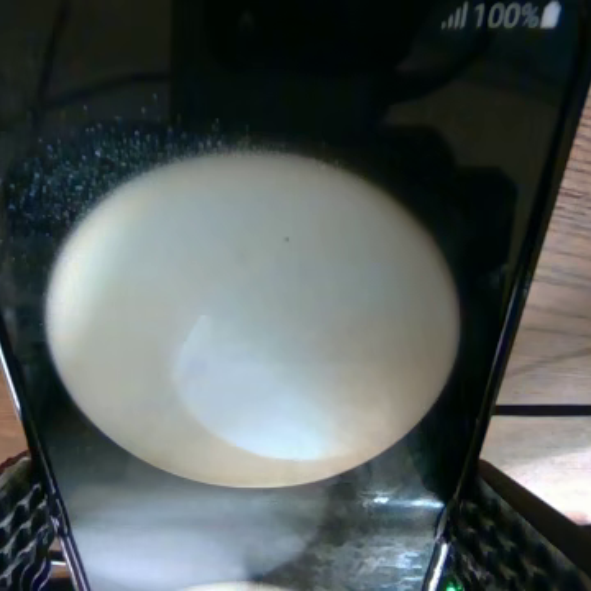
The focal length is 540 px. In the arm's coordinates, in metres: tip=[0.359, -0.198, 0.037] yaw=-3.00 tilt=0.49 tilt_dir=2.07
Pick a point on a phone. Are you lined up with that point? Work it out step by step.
Phone: pixel (424, 92)
Spot straight below the gripper: (258, 484)
Error right in the image ≈ 0.022 m
Error up in the image ≈ 0.063 m
Image right, in the arm's axes = (cos(yaw), sin(yaw)) = (cos(-3.00), sin(-3.00)) = (-0.990, -0.141)
Image up, in the arm's axes = (-sin(yaw), cos(yaw)) = (0.141, -0.990)
Move = error right × image right + error up × image up = 0.022 × (-0.990, -0.141) + 0.063 × (0.141, -0.990) = (-0.013, -0.065) m
New position = tip + move = (0.359, -0.198) + (-0.013, -0.065) = (0.346, -0.263) m
Length of the move = √((-0.013)² + (-0.065)²) = 0.066 m
Lined up (within 0.02 m)? 0.066 ≥ 0.02, so no
